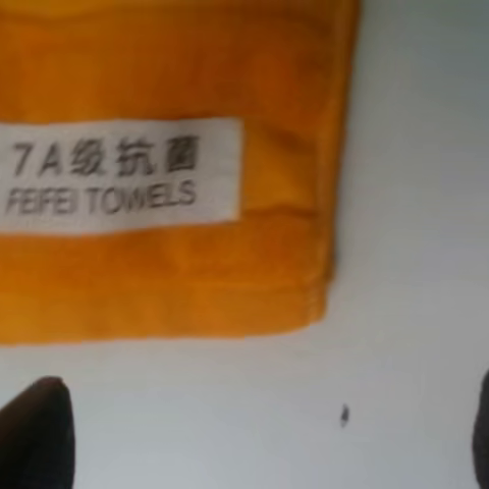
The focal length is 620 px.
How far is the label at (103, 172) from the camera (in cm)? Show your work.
Actual size ~ 3.4 cm
Opposite edges: (102, 121), (105, 233)
Apparent size = sqrt((105 - 102)**2 + (233 - 121)**2) = 112 px
Depth = focal length * actual size / apparent size = 620 * 3.4 / 112 = 18.8 cm
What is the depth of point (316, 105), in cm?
18.9
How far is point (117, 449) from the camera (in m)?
0.205
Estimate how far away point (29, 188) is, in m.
0.189
